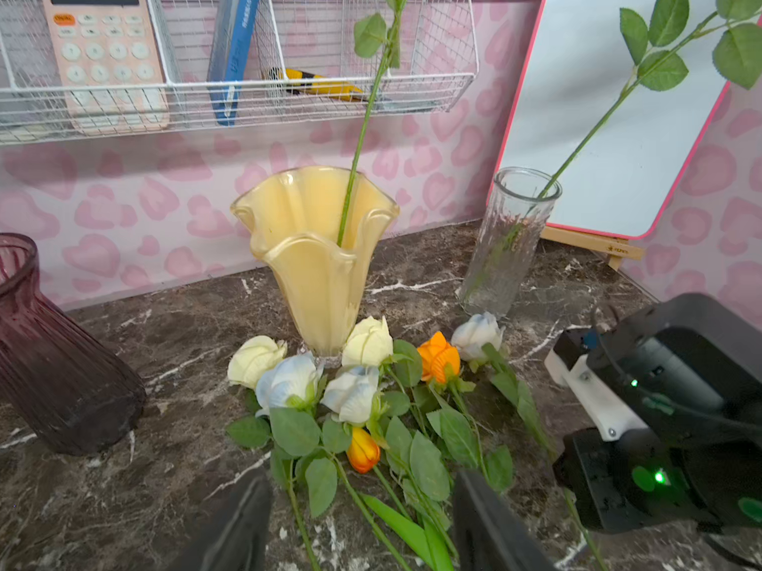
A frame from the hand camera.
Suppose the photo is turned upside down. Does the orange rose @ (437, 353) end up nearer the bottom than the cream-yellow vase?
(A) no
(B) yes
(A) no
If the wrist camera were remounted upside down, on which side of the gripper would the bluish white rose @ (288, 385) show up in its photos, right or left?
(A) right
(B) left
(A) right
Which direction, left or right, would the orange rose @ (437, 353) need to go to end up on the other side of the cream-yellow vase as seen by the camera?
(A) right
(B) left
(B) left
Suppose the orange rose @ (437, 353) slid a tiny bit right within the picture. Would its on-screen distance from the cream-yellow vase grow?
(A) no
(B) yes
(B) yes
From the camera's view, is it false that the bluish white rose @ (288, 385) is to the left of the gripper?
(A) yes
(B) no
(B) no
